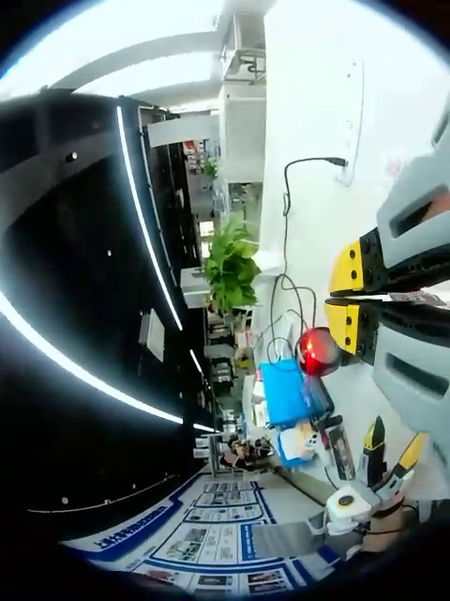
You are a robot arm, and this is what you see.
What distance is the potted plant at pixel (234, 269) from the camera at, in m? Its depth is about 0.73 m.
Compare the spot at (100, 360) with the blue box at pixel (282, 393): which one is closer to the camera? The blue box at pixel (282, 393) is closest.
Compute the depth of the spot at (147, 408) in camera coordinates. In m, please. 2.81 m.
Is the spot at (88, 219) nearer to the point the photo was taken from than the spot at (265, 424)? nope
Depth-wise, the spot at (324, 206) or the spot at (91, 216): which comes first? The spot at (324, 206) is the nearer one.
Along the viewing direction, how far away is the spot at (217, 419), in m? About 5.11 m.
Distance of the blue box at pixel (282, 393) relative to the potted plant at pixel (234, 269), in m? Somewhere around 0.46 m.
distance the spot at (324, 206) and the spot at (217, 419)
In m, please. Best guess: 6.33 m.
